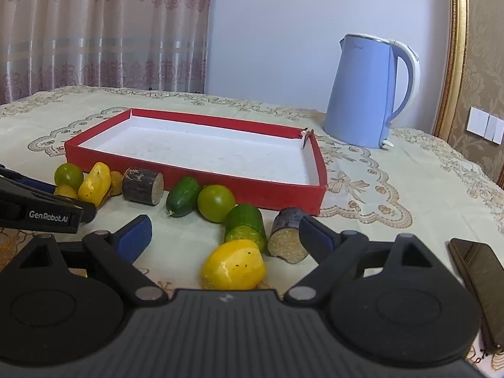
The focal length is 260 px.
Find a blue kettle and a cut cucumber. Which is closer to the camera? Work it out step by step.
Blue kettle: pixel (359, 116), depth ≈ 47.9 cm
Cut cucumber: pixel (181, 198), depth ≈ 23.7 cm
Compare the depths: 23.7 < 47.9
Answer: cut cucumber
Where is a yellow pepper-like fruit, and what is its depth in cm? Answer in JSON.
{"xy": [96, 184], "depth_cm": 22.6}
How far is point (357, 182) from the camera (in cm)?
33.9
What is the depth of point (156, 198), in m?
0.25
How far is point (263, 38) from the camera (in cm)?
126.2
